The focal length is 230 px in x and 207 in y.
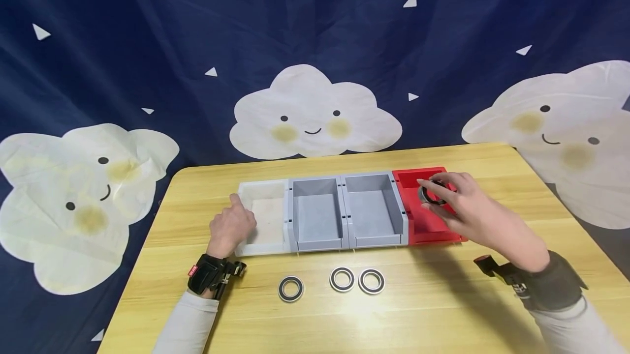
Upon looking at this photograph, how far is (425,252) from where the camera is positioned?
49.3cm

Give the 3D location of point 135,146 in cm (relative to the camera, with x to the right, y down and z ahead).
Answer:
(-45.6, -8.4, 58.0)

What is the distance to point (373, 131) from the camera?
632mm

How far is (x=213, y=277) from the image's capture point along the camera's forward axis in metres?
0.387

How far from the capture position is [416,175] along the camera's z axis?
0.537 m

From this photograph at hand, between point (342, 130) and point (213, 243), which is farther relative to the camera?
point (342, 130)

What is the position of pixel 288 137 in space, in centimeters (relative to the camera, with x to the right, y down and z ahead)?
(-7.5, -12.1, 63.3)

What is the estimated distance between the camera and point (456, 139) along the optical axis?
2.192ft

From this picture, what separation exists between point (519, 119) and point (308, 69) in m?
0.537

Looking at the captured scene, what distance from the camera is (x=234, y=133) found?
0.611 metres

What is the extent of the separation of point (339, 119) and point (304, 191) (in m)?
0.224

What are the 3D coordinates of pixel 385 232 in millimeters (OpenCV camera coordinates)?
(158, 141, 523)

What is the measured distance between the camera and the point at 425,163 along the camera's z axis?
0.618 metres

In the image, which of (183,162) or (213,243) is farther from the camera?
(183,162)

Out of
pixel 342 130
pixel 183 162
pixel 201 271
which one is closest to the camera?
pixel 201 271

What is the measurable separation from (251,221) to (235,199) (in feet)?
0.228

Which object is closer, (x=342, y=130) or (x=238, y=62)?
(x=238, y=62)

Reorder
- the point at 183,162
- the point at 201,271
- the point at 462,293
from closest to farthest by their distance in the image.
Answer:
1. the point at 201,271
2. the point at 462,293
3. the point at 183,162

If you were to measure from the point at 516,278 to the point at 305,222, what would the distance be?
38.9 cm

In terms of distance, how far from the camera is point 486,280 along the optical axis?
44.9 centimetres

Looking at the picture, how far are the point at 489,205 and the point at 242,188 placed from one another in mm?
470

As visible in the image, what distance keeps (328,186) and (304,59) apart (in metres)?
0.315

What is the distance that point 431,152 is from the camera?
672mm
